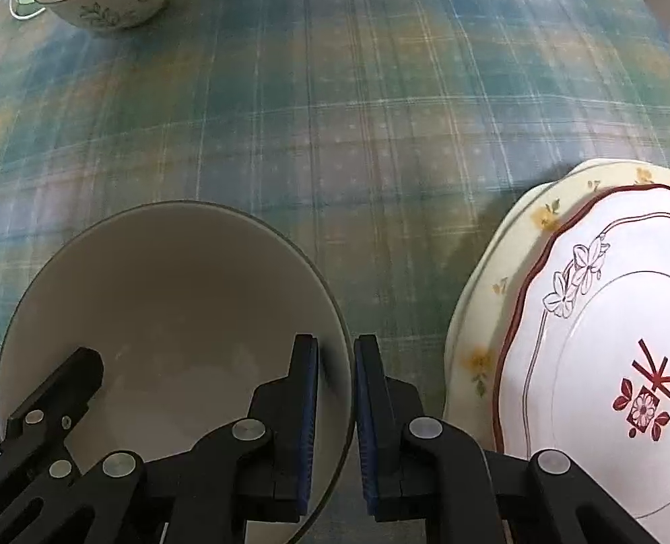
Which one's further back, the white red-patterned plate at x=637, y=355 or the point at x=81, y=22?
a. the white red-patterned plate at x=637, y=355 b. the point at x=81, y=22

b

Which of the plain cream bowl at x=174, y=320 and the point at x=386, y=9 is at the front, depth-wise?
a. the plain cream bowl at x=174, y=320 b. the point at x=386, y=9

a

How far is the point at x=177, y=474 from where the picture was taken?
a. 2.4 centimetres b. 1.3 centimetres c. 4.1 centimetres d. 7.2 centimetres

d

Has the yellow floral plate at x=496, y=293 got more than 10 centimetres of space between it and the camera?
a. No b. Yes

b

Estimate the true distance between the point at x=386, y=9 and the yellow floral plate at x=496, y=293.
a. 42.1 centimetres b. 10.3 centimetres c. 5.1 centimetres d. 20.8 centimetres

d

Check which of the point at x=517, y=378 and the point at x=154, y=255 is farther from the camera.
a. the point at x=154, y=255 b. the point at x=517, y=378

a

How far does the camera sit from the point at x=141, y=419?
a. 27.1 centimetres b. 15.0 centimetres c. 8.3 centimetres

b

Is the point at x=188, y=47 less than 10 centimetres from the camera?
a. Yes b. No

b

